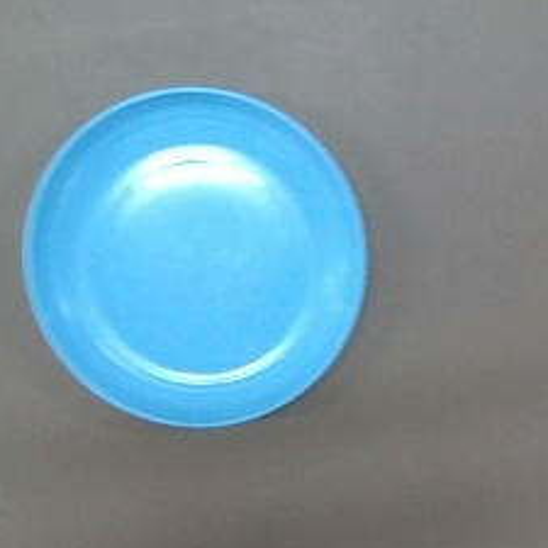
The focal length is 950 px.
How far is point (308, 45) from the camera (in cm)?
55.1
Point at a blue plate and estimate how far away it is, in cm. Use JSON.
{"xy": [196, 239], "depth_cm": 56.5}
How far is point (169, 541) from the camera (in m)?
0.61
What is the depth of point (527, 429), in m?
0.61
